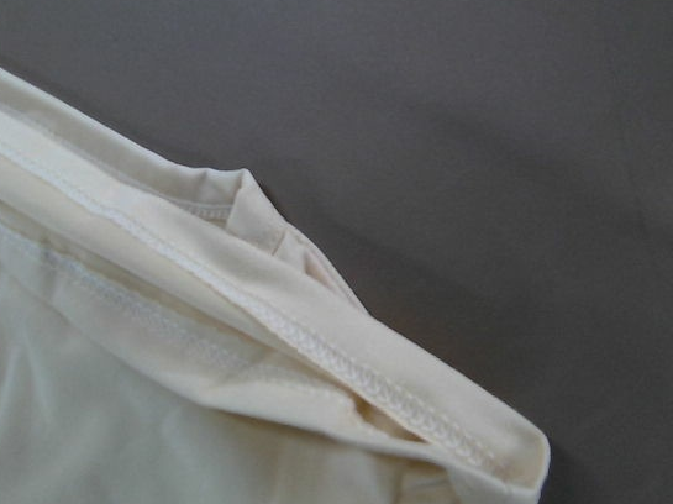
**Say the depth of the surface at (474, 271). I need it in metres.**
0.170 m

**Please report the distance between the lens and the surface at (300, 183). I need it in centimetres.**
18.2 cm

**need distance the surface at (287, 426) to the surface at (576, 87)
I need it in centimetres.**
12.9 cm

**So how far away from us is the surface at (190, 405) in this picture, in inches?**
7.2 in

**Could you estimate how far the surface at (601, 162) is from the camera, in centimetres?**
16.0 cm

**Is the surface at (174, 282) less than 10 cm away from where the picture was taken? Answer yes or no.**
No

